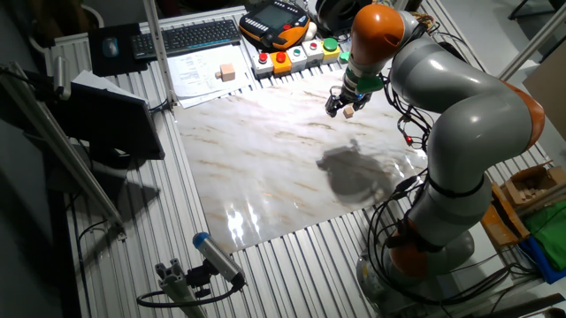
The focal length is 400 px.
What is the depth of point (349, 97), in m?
1.21
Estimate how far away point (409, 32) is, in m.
1.00
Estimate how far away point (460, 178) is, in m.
0.76
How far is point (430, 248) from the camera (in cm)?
91.3
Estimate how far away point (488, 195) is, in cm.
82.4
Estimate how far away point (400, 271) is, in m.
0.98
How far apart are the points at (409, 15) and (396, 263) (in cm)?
61.8
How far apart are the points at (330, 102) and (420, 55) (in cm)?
43.2
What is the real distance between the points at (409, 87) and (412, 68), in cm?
3.9
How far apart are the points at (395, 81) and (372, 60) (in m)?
0.16
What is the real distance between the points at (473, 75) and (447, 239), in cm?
35.8
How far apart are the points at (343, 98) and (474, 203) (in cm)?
54.5
